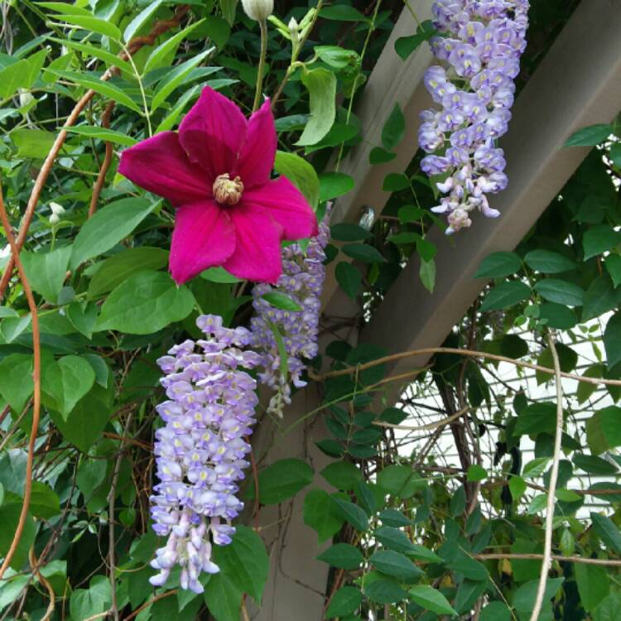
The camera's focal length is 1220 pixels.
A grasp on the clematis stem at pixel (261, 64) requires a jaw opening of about 4 millimetres.
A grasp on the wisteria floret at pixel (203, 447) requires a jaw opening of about 65 millimetres.
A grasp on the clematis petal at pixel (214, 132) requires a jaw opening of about 46 millimetres.
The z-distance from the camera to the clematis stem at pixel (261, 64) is 852 millimetres.
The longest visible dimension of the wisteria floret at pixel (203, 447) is 192 millimetres.
